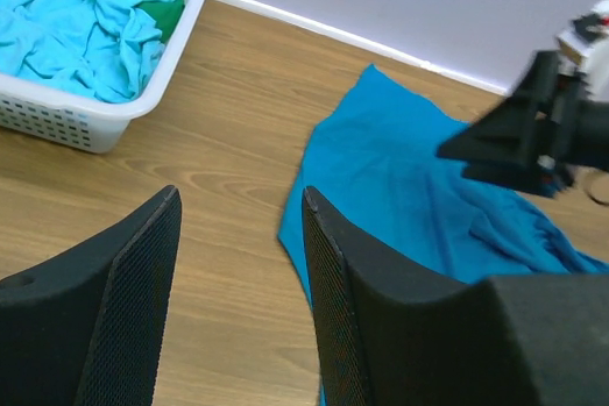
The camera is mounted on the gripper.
camera-to-cloth at (57, 21) distance - 47.3 centimeters
left or right from the fingertips to the cloth at (57, 21) - left
